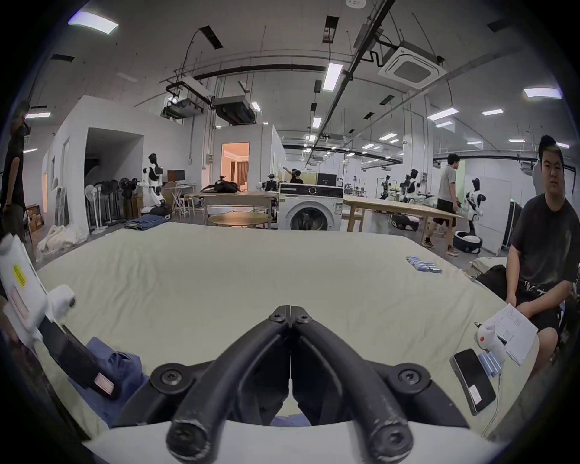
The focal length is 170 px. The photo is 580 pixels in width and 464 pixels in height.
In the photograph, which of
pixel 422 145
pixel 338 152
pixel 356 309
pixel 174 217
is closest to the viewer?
pixel 356 309

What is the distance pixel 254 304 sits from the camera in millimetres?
379

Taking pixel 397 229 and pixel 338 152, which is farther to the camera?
pixel 338 152

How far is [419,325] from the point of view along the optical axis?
0.291 meters

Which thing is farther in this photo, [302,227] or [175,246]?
[302,227]

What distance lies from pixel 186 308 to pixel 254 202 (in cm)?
147.7

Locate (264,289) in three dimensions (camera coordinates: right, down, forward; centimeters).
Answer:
(-6.8, 15.3, 44.2)

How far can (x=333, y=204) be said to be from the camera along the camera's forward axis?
1.507 metres

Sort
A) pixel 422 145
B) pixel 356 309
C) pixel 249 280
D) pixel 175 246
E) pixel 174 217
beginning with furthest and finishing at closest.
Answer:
1. pixel 422 145
2. pixel 174 217
3. pixel 175 246
4. pixel 249 280
5. pixel 356 309

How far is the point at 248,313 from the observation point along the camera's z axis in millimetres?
344

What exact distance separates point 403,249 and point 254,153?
630.8cm

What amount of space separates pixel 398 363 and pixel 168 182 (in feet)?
19.572

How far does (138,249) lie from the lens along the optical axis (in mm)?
569

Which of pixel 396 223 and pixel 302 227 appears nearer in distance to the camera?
pixel 302 227

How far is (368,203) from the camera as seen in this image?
149.5 centimetres

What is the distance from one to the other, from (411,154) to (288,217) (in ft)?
20.765

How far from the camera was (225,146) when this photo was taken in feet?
19.757

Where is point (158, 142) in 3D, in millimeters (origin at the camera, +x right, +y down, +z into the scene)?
(-4051, -2775, 3783)

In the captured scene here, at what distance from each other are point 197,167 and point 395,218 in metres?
6.530

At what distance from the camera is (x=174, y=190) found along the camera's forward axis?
434.5cm

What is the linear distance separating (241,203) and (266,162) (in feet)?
16.380

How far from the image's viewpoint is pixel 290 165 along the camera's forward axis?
796.9 centimetres

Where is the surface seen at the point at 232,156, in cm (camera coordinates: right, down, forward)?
(-229.1, -300.9, 614.8)
